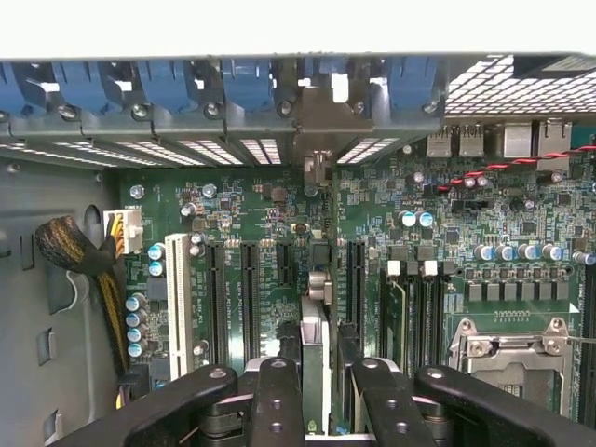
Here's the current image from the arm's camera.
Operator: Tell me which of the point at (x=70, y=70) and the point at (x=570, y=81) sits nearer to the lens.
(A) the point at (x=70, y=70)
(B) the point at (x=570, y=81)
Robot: (A)
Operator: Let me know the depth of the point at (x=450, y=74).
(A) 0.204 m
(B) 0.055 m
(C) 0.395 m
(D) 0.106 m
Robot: (D)
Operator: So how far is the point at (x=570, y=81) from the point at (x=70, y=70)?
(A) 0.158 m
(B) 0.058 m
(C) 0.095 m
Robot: (A)
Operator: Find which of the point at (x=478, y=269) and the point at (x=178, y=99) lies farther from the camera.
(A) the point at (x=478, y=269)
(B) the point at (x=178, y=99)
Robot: (A)
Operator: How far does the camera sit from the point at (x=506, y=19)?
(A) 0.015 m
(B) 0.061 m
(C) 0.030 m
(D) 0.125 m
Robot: (B)
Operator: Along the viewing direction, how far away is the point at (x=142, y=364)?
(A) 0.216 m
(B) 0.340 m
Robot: (A)
